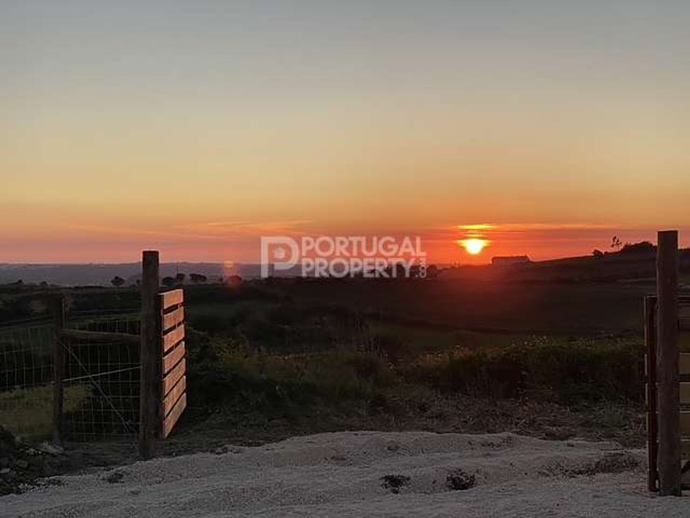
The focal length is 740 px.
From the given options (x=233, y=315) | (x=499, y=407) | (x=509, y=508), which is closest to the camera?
(x=509, y=508)

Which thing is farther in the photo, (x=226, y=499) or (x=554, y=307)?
(x=554, y=307)

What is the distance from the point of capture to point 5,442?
7.98 metres

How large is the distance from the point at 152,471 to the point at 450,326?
25.9 metres

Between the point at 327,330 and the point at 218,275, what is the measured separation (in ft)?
102

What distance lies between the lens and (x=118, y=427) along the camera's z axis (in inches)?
409

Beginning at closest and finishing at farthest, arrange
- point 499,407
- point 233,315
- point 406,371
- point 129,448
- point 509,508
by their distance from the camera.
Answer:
point 509,508 → point 129,448 → point 499,407 → point 406,371 → point 233,315

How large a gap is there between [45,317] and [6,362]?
4.34 m

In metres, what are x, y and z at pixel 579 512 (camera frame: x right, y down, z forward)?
(1.81, 1.95, 5.73)

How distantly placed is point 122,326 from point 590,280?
117 feet

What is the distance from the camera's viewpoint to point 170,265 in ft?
95.2

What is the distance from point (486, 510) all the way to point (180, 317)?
5.71 meters

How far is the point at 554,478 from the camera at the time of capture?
707 centimetres

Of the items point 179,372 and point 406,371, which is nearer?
point 179,372

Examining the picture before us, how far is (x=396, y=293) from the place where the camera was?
4078cm

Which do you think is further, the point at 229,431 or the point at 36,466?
the point at 229,431

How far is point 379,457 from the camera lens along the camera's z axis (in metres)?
8.05

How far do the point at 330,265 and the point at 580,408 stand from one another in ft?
58.3

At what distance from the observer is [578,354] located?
42.0 ft

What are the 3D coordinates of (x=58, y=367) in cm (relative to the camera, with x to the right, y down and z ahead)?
(-350, 133, 909)

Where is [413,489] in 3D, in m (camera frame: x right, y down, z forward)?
(0.62, 2.09, 6.77)

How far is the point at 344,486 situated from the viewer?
22.1 ft

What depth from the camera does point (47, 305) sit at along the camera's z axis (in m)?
9.84
